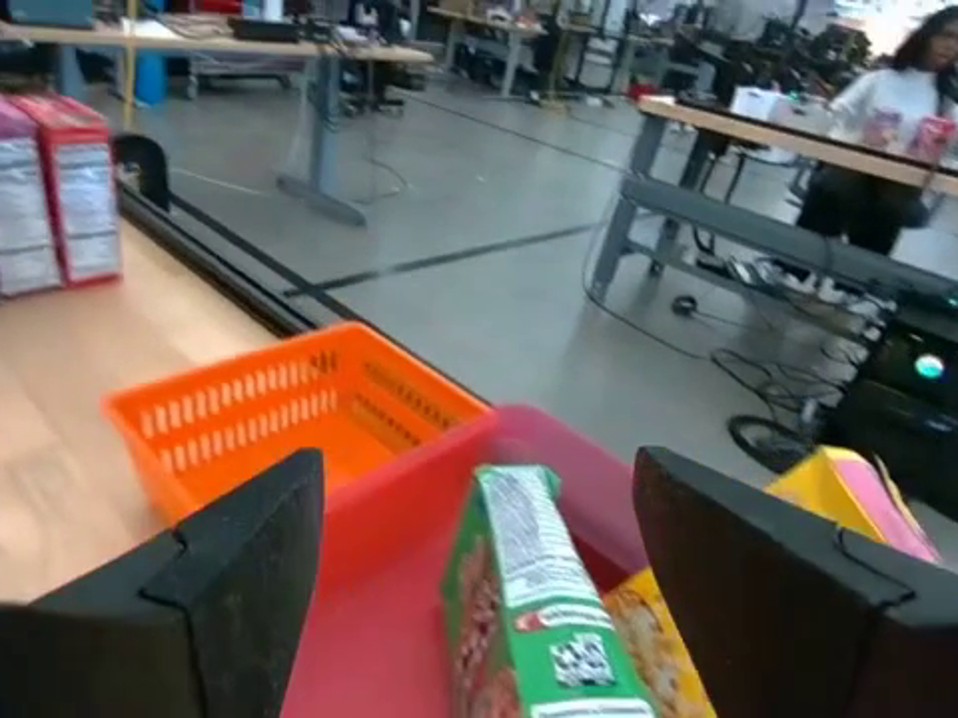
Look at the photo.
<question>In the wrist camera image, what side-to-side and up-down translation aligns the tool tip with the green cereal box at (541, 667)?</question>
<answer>0.025 m to the right and 0.088 m down, roughly.</answer>
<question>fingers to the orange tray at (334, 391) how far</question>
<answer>My estimate: 0.281 m.</answer>
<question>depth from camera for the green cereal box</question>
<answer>The depth is 0.181 m.</answer>
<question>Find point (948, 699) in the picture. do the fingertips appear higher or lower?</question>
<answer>The fingertips are higher in the picture.</answer>
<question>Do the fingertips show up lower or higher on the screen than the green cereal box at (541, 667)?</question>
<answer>The fingertips are higher in the image.</answer>
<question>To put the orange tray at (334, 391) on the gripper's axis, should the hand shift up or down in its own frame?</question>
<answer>In the gripper's own frame, the vertical direction toward the orange tray at (334, 391) is down.</answer>
